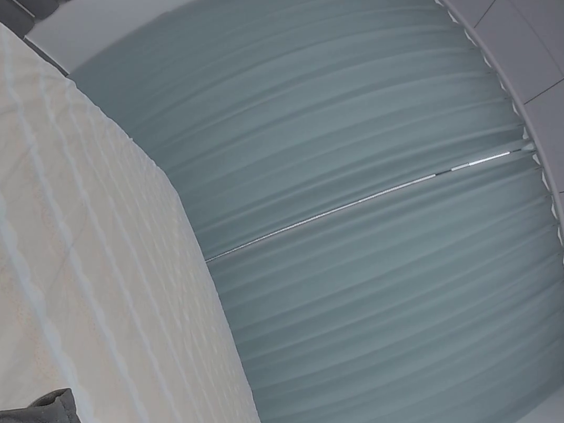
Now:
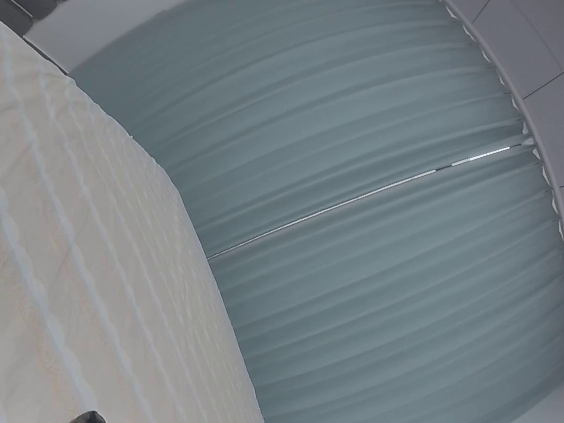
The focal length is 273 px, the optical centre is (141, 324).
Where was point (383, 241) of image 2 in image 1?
[381, 245]
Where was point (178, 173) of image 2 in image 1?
[177, 175]
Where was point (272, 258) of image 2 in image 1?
[270, 261]
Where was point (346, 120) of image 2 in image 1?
[347, 124]
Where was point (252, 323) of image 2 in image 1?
[250, 325]
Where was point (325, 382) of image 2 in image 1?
[322, 385]
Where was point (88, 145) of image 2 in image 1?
[87, 148]
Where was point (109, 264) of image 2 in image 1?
[106, 268]
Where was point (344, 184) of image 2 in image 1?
[344, 188]
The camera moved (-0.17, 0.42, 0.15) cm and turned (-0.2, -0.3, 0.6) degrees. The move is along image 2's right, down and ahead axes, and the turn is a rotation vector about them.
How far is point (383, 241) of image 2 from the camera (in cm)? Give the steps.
In image 1: (381, 245)
Lens distortion: too large to triangulate
Depth by eye ≈ 106.9 cm
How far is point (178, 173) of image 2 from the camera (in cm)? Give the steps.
In image 1: (177, 175)
Lens distortion: too large to triangulate
Depth by eye ≈ 139.6 cm
